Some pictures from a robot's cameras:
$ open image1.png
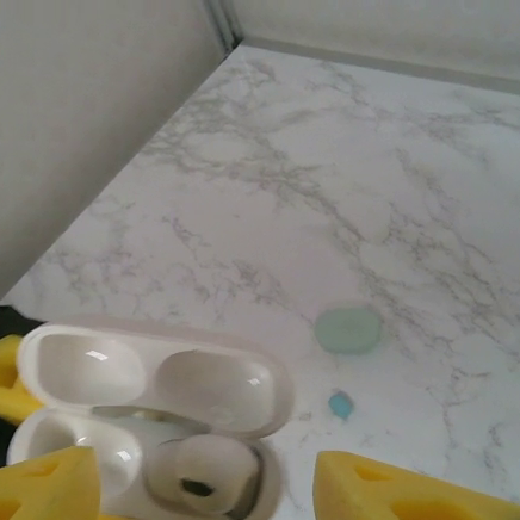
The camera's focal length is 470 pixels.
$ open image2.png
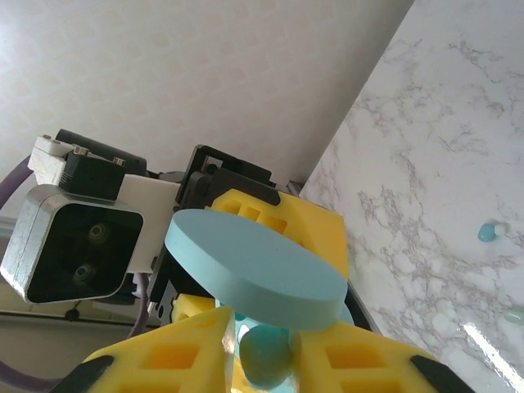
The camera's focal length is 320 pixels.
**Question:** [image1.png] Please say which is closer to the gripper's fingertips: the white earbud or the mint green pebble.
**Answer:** the white earbud

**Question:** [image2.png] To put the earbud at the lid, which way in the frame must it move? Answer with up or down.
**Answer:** up

